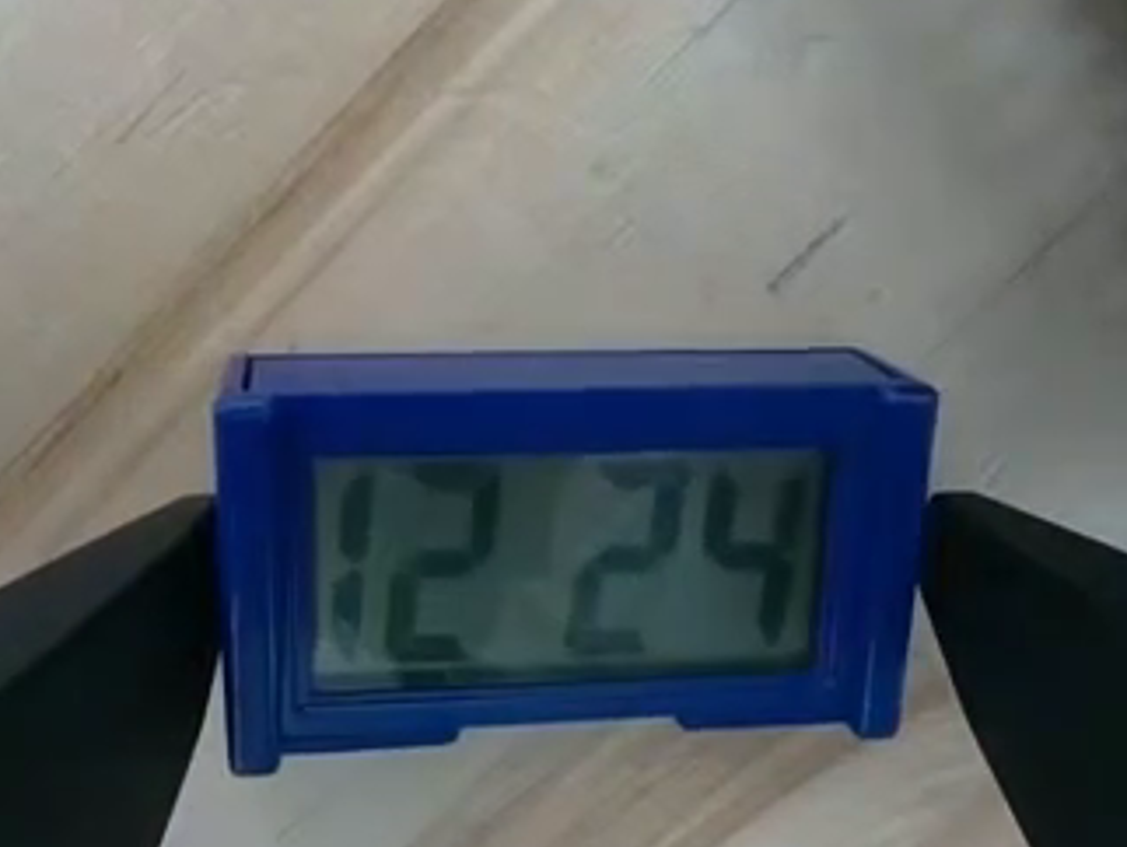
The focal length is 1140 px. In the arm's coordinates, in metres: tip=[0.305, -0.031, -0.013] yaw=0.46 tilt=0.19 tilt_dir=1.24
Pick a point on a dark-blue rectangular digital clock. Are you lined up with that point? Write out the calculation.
Dark-blue rectangular digital clock: at (554, 537)
Where the gripper would land: (587, 533)
Gap right in the picture ≈ -0.005 m
Gap up in the picture ≈ 0.004 m
Picture right, in the arm's axes = (cos(yaw), sin(yaw)) = (cos(0.46), sin(0.46)) = (0.896, 0.444)
Picture up, in the arm's axes = (-sin(yaw), cos(yaw)) = (-0.444, 0.896)
Move = gap right × picture right + gap up × picture up = -0.005 × (0.896, 0.444) + 0.004 × (-0.444, 0.896) = (-0.006, 0.001) m
Target = tip + move = (0.305, -0.031) + (-0.006, 0.001) = (0.299, -0.030) m
Distance to move = √((-0.006)² + 0.001²) = 0.006 m
Lined up (within 0.02 m)? 0.006 < 0.02, so yes
